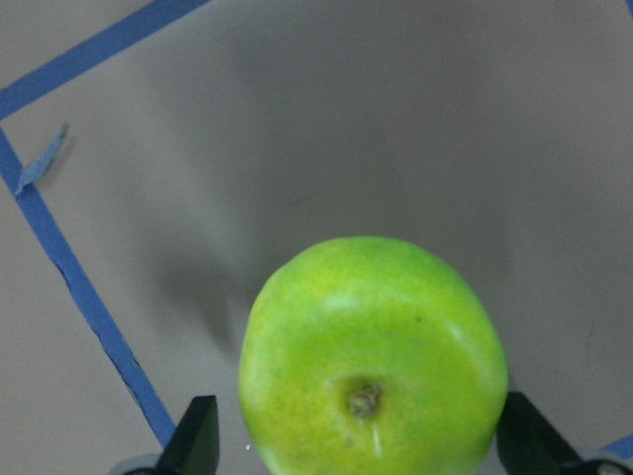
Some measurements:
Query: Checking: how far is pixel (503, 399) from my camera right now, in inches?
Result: 5.3 in
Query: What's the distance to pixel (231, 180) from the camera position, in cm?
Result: 17.5 cm
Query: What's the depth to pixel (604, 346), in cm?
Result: 18.3 cm
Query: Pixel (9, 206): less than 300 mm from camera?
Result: Yes
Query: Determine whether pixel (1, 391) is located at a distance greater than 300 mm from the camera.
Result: No
